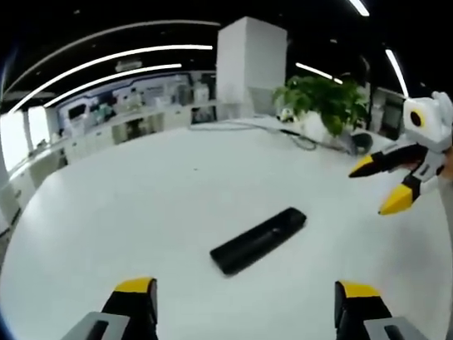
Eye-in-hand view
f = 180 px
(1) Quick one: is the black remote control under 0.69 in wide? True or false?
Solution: False.
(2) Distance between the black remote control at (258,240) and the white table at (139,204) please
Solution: The distance from the black remote control to the white table is 9 in.
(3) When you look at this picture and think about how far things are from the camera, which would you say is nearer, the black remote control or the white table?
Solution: Between the black remote control and the white table, the lens is nearest to the black remote control.
